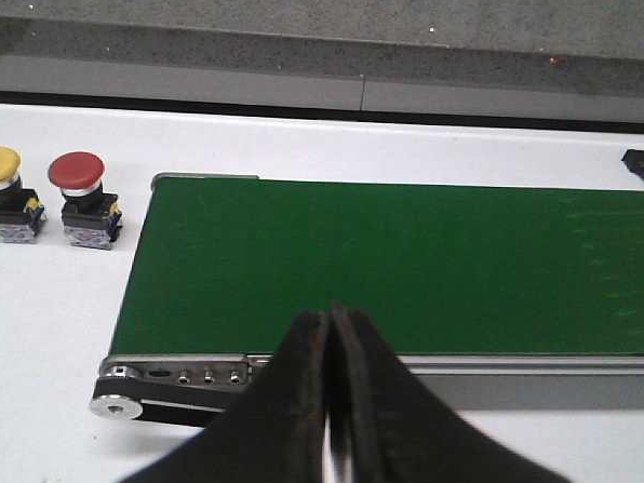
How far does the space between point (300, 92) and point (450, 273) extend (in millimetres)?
293

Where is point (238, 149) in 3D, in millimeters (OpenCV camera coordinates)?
(-85, -93, 536)

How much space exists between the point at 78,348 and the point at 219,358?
135mm

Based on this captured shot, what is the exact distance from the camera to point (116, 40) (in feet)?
1.676

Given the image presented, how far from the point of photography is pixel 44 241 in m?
0.440

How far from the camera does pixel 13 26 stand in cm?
50.0

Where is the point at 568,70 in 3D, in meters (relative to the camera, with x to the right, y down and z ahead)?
(0.250, -0.173, 0.533)

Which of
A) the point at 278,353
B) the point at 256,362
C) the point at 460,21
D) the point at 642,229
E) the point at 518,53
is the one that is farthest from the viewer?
the point at 460,21

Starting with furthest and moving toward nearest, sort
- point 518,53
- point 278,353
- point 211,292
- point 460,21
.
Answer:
1. point 460,21
2. point 518,53
3. point 211,292
4. point 278,353

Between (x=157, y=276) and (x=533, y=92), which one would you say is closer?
(x=157, y=276)

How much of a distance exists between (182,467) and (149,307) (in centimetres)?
27.6

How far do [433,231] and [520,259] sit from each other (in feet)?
0.202

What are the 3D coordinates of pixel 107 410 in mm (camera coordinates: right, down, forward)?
(-114, 90, 289)

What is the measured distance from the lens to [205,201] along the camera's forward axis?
15.18 inches

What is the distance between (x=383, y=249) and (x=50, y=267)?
0.262 m

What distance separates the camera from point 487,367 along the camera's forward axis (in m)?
0.320

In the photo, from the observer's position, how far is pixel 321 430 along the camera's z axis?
7.9cm

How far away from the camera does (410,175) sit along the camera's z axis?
1.734 ft

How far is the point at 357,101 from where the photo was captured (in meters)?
0.569

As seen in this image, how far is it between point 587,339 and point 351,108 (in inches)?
13.75

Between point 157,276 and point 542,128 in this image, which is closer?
point 157,276

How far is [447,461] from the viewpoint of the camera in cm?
6.2

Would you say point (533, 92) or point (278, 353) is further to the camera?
point (533, 92)
